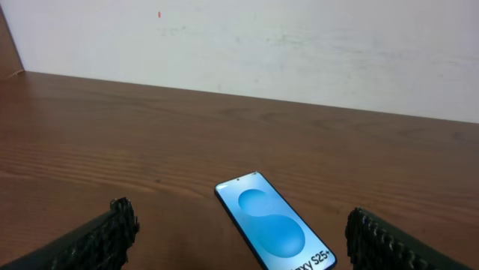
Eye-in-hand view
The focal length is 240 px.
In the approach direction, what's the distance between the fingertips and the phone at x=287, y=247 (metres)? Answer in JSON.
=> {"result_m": 0.113}
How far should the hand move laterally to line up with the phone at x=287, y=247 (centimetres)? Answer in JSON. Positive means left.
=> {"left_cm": -5.0}
